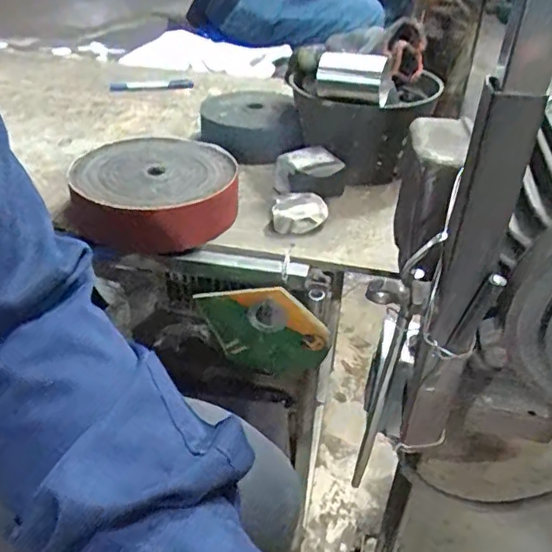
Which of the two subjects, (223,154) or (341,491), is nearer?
(223,154)

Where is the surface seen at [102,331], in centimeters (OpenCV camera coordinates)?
(-9.6, 3.1, 30.7)

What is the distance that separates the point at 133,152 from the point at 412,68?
1.107 feet

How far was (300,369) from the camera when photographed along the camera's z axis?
0.570 meters

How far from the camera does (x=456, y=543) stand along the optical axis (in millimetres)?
659

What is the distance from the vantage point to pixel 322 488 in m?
1.152

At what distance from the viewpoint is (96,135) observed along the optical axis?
783 millimetres

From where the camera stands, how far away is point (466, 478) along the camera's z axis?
58.4 centimetres

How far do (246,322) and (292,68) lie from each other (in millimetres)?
346

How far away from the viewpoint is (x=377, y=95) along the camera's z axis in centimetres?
56.9

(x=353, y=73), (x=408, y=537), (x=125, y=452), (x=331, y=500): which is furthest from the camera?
(x=331, y=500)

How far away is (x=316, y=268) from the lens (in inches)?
21.24

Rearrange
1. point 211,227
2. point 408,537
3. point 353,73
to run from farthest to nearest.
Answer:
point 408,537 → point 353,73 → point 211,227

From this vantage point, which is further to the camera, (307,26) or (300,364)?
(307,26)

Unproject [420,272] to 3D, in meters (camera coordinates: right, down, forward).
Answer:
(0.086, -0.002, 0.332)

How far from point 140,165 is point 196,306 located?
171 millimetres

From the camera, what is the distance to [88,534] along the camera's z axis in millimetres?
240

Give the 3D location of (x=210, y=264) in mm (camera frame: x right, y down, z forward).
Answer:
(-64, -11, 542)

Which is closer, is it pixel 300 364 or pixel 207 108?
pixel 300 364

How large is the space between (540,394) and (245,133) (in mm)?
464

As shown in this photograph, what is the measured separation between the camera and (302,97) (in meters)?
0.621

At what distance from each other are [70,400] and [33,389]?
0.060 ft

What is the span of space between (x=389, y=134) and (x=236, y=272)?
0.783 ft
